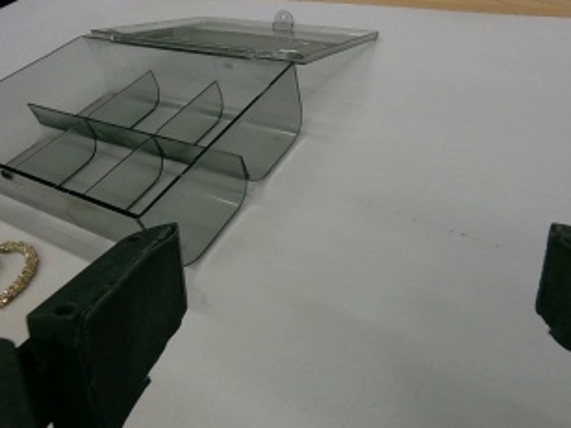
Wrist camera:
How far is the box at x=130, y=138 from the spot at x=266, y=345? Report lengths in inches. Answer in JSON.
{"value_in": 6.0}
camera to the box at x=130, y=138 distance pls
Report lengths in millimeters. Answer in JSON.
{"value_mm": 244}
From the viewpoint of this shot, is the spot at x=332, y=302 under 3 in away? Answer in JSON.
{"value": false}
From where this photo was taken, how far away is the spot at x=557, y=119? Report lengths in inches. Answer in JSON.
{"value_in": 8.5}
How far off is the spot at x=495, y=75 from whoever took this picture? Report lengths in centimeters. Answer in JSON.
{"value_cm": 25.4}
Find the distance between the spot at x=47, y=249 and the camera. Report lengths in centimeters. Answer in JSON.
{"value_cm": 22.2}
